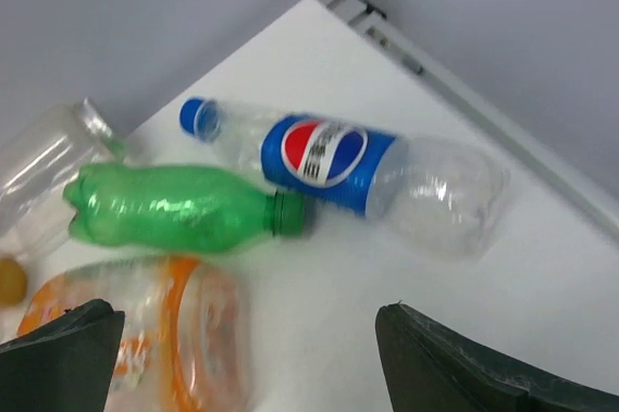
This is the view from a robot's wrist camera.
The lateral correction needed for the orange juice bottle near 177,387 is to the left.
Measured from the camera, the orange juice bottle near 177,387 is 10 inches away.
